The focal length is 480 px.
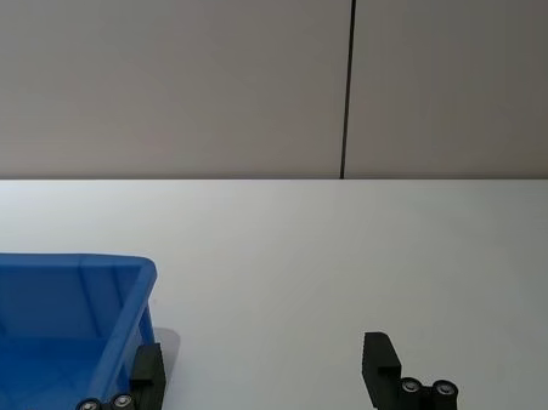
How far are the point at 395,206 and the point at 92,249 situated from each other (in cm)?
30.5

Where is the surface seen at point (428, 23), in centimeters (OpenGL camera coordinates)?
(14.8, 17.5, -47.7)

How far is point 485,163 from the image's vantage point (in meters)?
0.548

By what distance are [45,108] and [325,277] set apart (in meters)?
0.372

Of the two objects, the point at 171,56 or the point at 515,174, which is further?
the point at 515,174

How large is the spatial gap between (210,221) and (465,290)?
24.3 cm

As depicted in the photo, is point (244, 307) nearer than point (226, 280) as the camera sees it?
Yes

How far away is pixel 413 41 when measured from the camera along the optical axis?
0.486 m

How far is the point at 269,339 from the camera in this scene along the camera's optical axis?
1.145 ft

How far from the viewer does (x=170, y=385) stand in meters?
0.313

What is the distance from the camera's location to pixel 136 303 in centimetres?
27.7

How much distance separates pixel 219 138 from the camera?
1.799 feet

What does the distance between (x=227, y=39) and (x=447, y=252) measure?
0.299 m

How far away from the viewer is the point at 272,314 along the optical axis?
0.370 metres

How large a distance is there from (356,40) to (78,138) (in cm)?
33.0

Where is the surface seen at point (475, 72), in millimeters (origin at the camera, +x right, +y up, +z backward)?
(203, 134, -498)

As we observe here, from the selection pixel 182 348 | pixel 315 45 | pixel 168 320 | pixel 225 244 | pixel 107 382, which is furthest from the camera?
pixel 315 45

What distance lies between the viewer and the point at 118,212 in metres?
0.498

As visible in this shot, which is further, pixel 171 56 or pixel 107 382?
pixel 171 56

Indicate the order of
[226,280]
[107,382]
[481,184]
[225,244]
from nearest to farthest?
[107,382]
[226,280]
[225,244]
[481,184]

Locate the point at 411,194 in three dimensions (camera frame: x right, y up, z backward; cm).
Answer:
(14.6, 1.1, -52.1)

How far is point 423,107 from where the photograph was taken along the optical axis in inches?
20.42

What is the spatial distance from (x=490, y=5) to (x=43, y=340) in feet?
1.596
